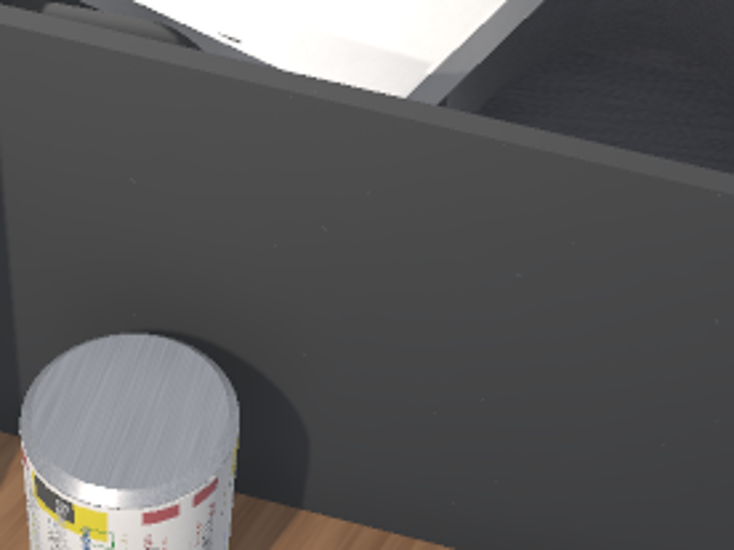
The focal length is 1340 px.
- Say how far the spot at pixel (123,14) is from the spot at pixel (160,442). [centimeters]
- The distance is about 18.4 cm.
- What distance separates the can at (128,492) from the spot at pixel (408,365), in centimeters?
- About 11.3 cm, straight-line.
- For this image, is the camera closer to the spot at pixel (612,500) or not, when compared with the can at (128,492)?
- no
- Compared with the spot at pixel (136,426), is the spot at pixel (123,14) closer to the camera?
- no
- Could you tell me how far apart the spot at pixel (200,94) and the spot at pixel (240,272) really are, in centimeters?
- About 7.9 cm, straight-line.
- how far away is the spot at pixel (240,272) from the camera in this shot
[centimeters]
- It's 47.9 cm away.
